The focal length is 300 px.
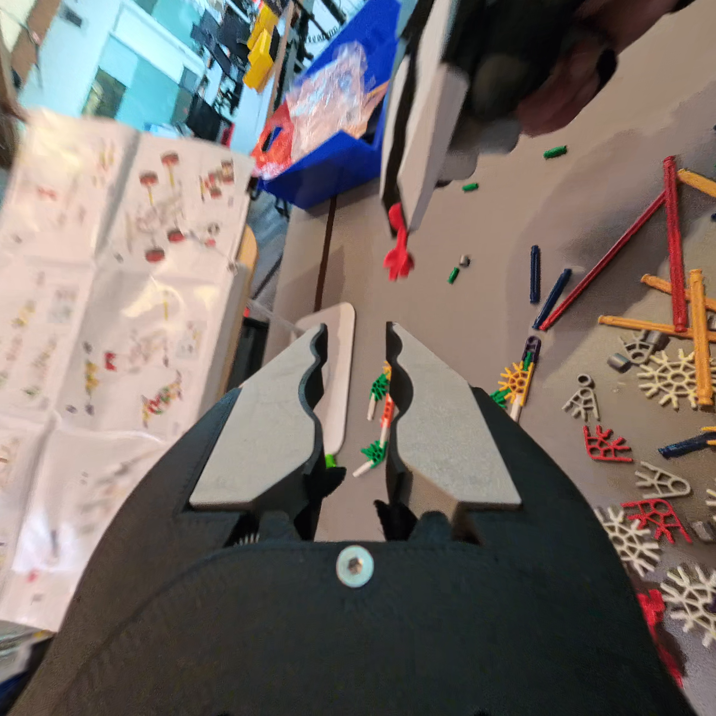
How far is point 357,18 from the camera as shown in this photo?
17.39 inches

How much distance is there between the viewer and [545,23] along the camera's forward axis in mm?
124

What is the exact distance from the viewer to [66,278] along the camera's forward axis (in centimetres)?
35.0

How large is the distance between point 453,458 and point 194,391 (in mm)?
327

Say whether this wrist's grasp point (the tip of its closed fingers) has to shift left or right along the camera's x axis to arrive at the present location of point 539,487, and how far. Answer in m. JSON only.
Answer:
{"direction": "right", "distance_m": 0.039}

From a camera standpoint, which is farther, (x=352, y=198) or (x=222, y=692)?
(x=352, y=198)

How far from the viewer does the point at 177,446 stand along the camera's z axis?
0.244 feet

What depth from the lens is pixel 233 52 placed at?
283.9 centimetres

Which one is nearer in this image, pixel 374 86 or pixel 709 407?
pixel 709 407

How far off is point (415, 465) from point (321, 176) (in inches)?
21.82

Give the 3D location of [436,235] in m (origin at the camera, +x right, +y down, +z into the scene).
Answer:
(0.096, -0.150, 0.368)

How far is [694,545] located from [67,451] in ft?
1.715

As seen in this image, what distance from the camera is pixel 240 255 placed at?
36.5cm

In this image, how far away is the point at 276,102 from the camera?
2.264 m

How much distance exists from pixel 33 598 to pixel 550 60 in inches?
22.60

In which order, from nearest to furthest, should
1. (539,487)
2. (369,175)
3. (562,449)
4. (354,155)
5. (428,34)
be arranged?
(539,487)
(428,34)
(562,449)
(354,155)
(369,175)

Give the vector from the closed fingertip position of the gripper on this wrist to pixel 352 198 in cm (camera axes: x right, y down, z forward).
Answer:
(-1.0, -26.4, 37.4)

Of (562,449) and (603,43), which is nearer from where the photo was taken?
(603,43)

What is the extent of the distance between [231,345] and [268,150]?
1.540ft

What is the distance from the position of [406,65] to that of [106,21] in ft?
27.542

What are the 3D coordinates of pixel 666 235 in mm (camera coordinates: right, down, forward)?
(220, -88, 214)

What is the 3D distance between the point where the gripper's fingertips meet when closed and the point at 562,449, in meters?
0.193

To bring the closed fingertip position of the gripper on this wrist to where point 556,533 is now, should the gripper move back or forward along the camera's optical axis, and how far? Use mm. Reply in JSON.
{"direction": "back", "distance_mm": 95}

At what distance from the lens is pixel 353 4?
106.31 inches

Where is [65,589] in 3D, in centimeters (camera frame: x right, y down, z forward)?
(-29.0, 22.9, 29.8)

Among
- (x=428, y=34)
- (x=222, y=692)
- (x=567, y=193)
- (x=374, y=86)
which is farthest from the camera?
(x=374, y=86)

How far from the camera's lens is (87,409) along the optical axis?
32.6 cm
